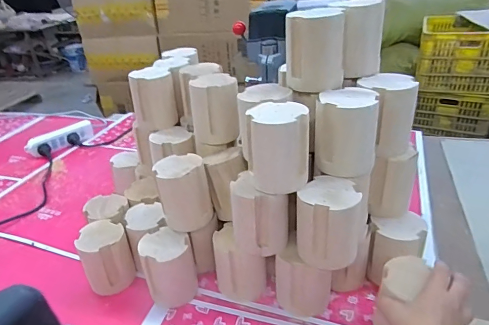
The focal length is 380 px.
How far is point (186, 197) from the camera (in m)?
0.56
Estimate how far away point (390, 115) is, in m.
0.51
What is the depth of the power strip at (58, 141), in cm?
113.0
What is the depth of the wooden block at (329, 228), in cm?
50.4
